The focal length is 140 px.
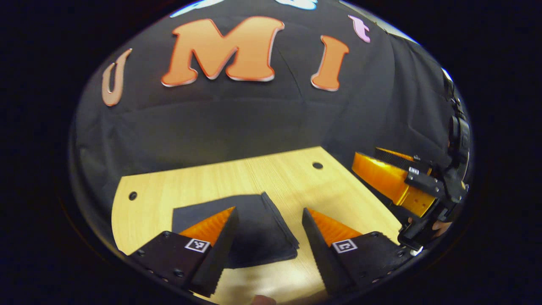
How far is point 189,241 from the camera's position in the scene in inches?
2.46

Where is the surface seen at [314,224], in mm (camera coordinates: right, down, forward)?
(42, 76, 112)

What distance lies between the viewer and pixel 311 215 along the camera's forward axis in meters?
0.131

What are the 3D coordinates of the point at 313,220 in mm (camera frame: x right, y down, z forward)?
(43, 75, 119)

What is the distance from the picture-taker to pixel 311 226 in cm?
11.4

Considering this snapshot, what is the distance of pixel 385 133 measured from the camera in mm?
625

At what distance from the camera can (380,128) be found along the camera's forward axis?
589 millimetres

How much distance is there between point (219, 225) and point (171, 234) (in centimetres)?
5.1

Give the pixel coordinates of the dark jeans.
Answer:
(258, 231)

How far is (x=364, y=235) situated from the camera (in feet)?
0.221

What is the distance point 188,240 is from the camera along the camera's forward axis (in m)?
0.063

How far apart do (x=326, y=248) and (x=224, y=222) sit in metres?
0.098

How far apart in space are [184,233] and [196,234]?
0.035ft

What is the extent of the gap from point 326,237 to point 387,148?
1.075 m

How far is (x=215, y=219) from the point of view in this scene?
0.387 feet

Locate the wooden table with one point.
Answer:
(275, 180)
